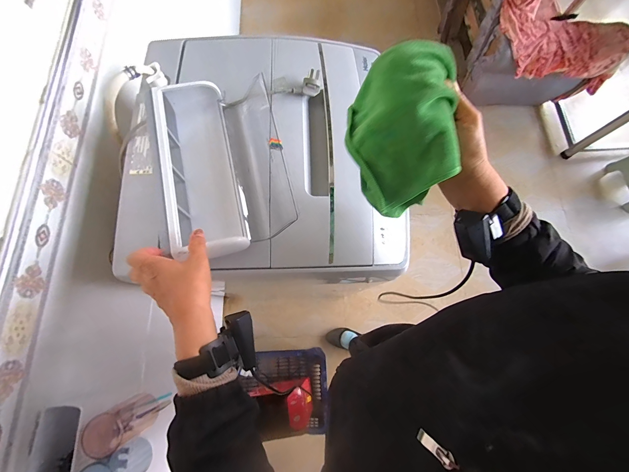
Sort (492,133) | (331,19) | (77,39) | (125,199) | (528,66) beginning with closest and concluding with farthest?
1. (125,199)
2. (77,39)
3. (528,66)
4. (492,133)
5. (331,19)

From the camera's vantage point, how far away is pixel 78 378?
1.720 ft

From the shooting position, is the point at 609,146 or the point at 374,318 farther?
the point at 609,146

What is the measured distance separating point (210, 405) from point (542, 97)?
206.0 cm

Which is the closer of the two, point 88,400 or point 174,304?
point 174,304

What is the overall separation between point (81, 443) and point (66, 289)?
10.83 inches

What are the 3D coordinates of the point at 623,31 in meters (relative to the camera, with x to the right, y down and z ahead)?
(1.323, -0.877, 1.157)

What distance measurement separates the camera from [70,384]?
508 millimetres

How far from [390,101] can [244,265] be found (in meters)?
0.320

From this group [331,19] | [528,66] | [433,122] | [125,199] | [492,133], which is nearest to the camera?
[433,122]

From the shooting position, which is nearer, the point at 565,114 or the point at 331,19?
the point at 565,114

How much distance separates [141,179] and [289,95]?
33.0 centimetres

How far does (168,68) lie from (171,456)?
2.198 feet

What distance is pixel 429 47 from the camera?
30.3 centimetres

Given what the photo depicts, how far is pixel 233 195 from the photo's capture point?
463 mm

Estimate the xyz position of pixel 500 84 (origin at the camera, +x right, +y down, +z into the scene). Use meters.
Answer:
(0.933, -0.760, 1.354)

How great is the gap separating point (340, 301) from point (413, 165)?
112.0 cm

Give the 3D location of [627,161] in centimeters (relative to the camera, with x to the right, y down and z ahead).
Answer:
(158.5, -37.6, 136.4)

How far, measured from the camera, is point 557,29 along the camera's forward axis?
1.132m

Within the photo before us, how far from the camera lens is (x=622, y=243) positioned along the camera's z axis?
1.438 m

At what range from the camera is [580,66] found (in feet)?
3.904

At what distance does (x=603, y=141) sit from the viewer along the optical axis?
1596 mm

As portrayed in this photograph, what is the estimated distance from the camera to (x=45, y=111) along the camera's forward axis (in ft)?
1.568
